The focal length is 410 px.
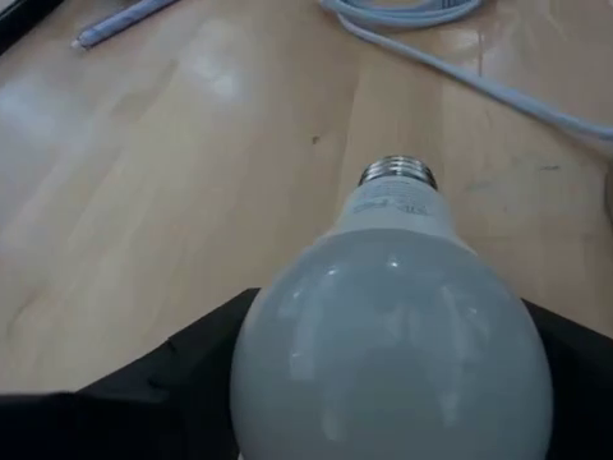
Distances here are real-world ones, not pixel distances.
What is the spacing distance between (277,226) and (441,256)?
4.08 inches

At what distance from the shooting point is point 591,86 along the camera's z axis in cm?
16.9

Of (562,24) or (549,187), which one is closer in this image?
(549,187)

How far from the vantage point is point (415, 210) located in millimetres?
88

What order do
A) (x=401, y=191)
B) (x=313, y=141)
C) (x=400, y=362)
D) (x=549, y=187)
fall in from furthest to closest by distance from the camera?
(x=313, y=141)
(x=549, y=187)
(x=401, y=191)
(x=400, y=362)

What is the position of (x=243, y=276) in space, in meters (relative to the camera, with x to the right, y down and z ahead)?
(-0.023, 0.017, 0.155)

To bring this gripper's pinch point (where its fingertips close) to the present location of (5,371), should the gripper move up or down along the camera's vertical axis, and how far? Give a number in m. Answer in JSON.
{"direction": "down", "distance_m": 0.032}

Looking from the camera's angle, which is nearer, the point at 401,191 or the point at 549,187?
the point at 401,191

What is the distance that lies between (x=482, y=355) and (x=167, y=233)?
149 millimetres

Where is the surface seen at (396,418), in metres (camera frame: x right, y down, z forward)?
(0.013, 0.028, 0.060)

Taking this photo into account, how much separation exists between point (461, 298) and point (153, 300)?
0.13m

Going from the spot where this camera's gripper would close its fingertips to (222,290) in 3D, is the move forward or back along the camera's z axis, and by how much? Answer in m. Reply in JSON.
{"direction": "forward", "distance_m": 0.045}

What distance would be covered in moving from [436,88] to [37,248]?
202 mm

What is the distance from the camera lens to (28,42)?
0.39 metres

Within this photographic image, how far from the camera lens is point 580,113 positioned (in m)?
0.16

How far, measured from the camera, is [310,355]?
0.213 feet

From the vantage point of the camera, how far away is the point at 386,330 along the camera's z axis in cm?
6.3

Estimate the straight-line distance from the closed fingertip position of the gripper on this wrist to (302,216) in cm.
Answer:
6.6

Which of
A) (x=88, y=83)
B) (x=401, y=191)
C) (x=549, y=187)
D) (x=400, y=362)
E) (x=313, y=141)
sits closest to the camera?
(x=400, y=362)

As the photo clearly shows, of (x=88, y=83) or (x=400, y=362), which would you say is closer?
(x=400, y=362)

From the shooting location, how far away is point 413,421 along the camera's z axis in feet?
0.20

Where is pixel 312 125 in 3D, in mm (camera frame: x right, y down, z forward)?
(3, -51, 202)

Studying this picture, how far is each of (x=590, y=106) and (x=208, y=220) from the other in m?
0.17

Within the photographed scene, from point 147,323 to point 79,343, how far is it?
0.03 meters

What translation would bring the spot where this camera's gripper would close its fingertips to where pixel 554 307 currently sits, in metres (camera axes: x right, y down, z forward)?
(0.055, 0.003, 0.008)

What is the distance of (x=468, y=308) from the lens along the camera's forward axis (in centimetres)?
6.4

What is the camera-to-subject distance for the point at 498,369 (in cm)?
6.1
